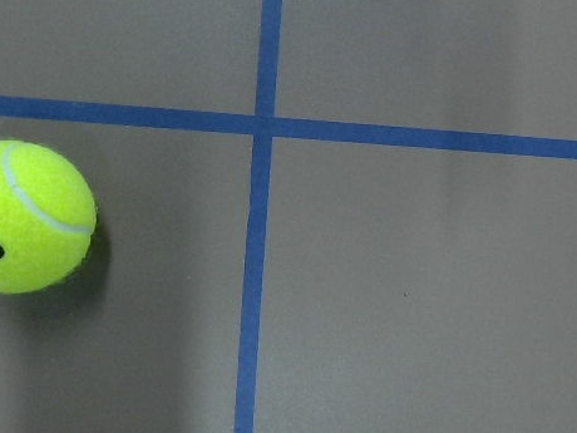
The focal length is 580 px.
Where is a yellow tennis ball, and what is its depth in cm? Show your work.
Position in the image: (13, 206)
Edges: (13, 141), (13, 293)
Apparent span = 293 - 141 = 152 px
Real span ≈ 6.7 cm
Distance = focal length · real span / apparent span = 580 · 6.7 / 152 = 25.6 cm
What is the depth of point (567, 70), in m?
0.312
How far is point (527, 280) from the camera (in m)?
0.318
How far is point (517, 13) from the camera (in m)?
0.308
